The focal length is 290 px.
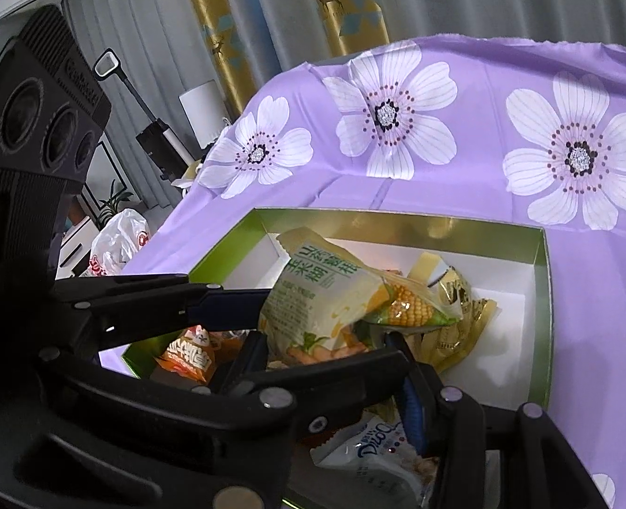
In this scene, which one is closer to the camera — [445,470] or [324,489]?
[445,470]

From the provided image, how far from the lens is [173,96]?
1.199 meters

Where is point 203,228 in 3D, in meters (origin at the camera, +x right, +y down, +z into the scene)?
(-0.181, -0.044, 0.447)

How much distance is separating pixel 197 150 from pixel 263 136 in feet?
3.209

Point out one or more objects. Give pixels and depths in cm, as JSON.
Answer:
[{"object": "white-and-blue packet", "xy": [373, 456], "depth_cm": 10.9}, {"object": "orange packet", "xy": [189, 353], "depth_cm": 18.1}]

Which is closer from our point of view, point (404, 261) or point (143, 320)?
point (143, 320)

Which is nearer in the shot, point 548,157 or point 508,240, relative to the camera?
point 508,240

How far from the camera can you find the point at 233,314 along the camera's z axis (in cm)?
12.1

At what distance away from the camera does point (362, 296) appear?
3.62 inches

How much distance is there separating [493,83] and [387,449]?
0.424 metres

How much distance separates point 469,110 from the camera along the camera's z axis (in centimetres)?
32.0

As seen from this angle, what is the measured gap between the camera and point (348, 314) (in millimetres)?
89

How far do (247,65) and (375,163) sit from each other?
858 mm

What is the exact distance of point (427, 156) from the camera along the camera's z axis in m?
0.394

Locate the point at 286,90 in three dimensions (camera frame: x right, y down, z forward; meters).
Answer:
(-0.055, -0.324, 0.499)

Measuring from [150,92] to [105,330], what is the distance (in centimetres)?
173.2

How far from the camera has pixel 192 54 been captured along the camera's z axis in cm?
99.6

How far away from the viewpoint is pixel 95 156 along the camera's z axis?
1734mm
